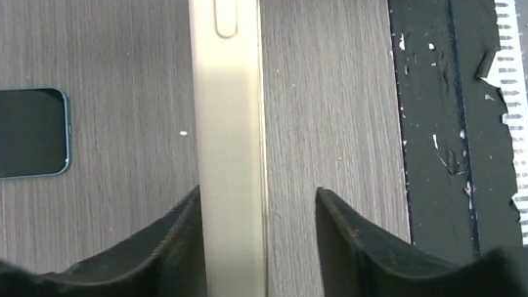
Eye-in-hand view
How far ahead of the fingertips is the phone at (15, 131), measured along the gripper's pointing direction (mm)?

about 122 millimeters

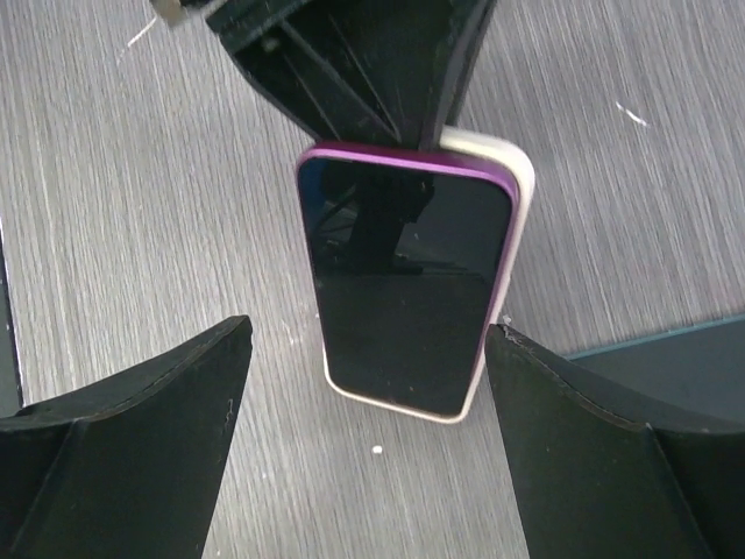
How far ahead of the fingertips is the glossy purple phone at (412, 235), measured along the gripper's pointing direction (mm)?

about 24 millimeters

